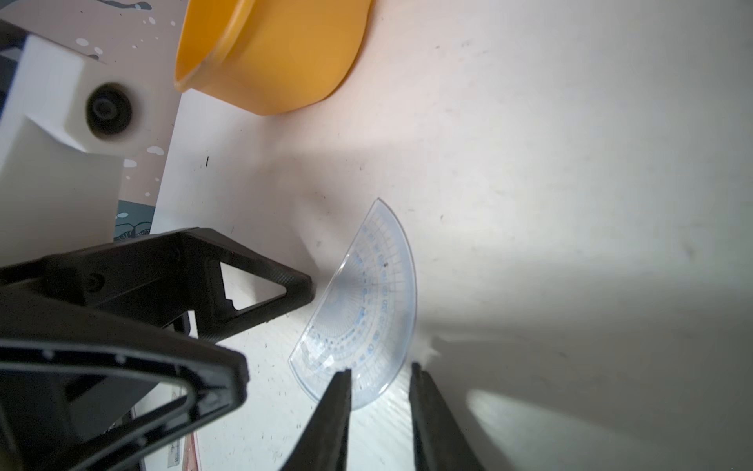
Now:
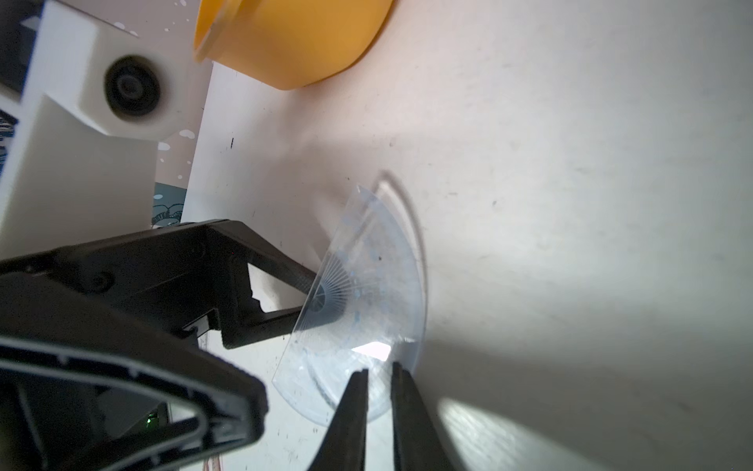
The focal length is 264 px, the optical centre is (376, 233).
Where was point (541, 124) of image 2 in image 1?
[475, 151]
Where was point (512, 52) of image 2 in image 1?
[453, 95]
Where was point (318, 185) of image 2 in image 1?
[297, 200]
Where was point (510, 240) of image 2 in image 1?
[457, 240]
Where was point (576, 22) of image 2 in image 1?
[496, 77]
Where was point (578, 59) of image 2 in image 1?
[498, 104]
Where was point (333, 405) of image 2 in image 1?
[317, 397]
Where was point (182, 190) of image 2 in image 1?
[150, 207]
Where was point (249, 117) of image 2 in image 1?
[225, 136]
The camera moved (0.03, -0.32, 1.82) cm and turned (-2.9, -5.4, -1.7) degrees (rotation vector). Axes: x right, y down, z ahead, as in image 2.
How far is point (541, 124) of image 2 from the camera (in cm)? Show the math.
In image 1: (475, 151)
Lens distortion: small, but non-square pixels can throw off triangulation
Depth by eye ~ 7.4 cm
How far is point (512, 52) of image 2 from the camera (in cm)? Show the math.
In image 1: (453, 95)
Lens distortion: small, but non-square pixels can throw off triangulation
Depth by eye ~ 8.3 cm
